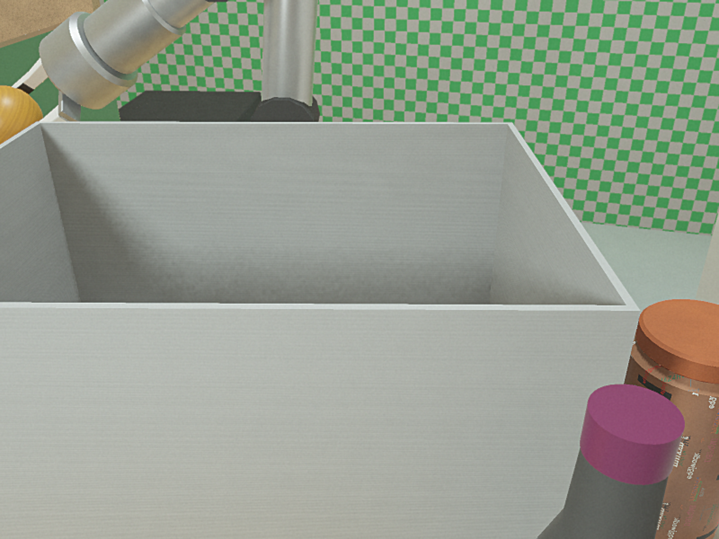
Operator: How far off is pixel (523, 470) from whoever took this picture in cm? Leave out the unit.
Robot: 34.2
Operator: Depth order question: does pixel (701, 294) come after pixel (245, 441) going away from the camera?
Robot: Yep.
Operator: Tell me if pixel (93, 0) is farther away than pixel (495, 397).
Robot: Yep.
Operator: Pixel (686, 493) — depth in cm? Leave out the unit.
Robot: 41.4
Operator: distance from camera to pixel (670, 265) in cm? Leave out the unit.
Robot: 272.2
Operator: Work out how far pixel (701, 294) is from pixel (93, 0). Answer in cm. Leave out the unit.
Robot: 150.0
